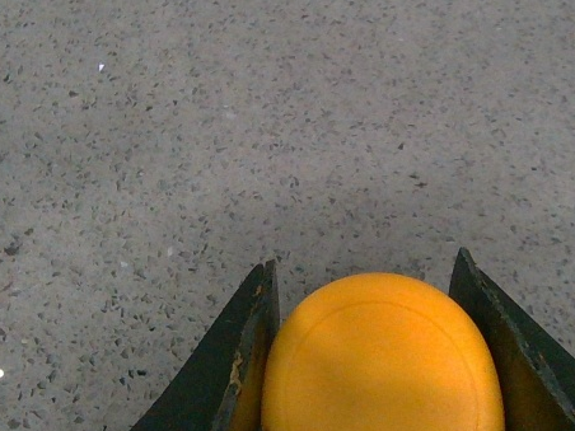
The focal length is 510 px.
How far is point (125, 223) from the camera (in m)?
0.17
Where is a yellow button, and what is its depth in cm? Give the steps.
Position in the image: (382, 375)
Edge pixels: (266, 369), (494, 369)
Apparent span = 494 - 266 = 228 px
Real span ~ 3.4 cm
Distance = focal length * real span / apparent span = 510 * 3.4 / 228 = 7.6 cm
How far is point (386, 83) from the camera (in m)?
0.21
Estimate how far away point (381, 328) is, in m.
0.08
